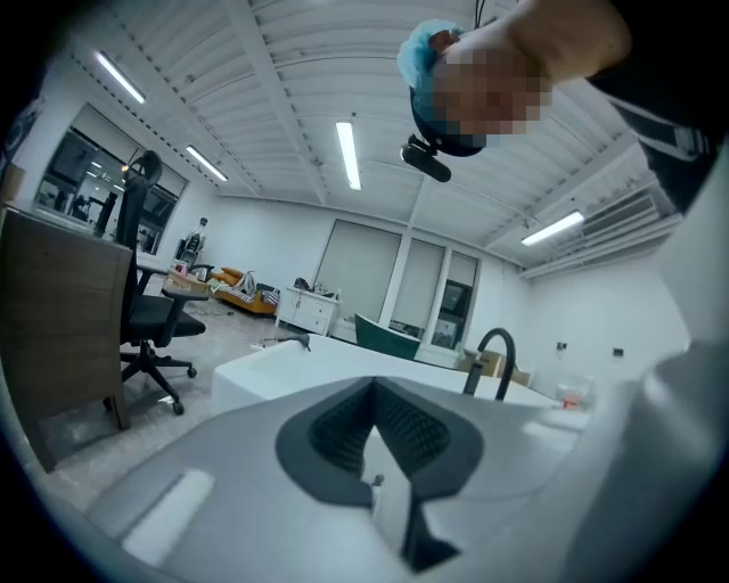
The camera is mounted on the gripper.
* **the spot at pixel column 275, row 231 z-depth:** 349 centimeters
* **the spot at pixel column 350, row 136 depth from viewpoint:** 145 centimeters
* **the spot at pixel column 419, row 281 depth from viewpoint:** 337 centimeters
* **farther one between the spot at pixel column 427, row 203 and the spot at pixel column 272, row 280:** the spot at pixel column 272, row 280
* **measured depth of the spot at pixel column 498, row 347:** 300 centimeters
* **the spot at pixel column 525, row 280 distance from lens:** 316 centimeters
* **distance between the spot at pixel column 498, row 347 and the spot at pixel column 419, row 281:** 222 centimeters
